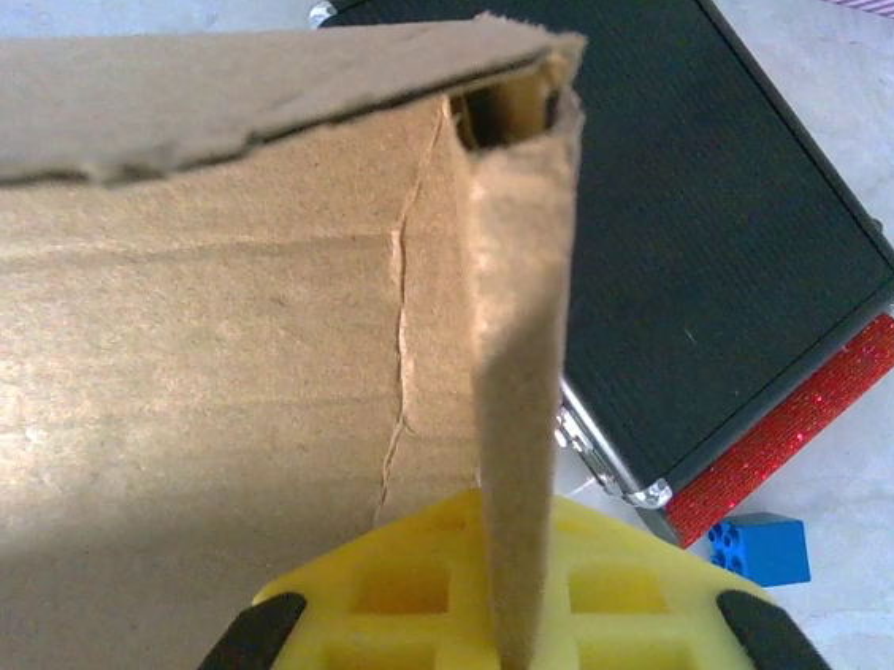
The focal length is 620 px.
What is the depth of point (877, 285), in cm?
33.5
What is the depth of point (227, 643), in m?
0.057
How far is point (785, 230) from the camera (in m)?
0.329
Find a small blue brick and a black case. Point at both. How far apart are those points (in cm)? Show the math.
Small blue brick: at (763, 547), depth ≈ 33.0 cm
Black case: at (731, 262), depth ≈ 31.9 cm
Gap in the image plane ≈ 15.3 cm
Depth gap = 33.0 - 31.9 = 1.1 cm
Distance = sqrt(gap in the image plane^2 + depth gap^2) = sqrt(15.3^2 + 1.1^2) = 15.3 cm
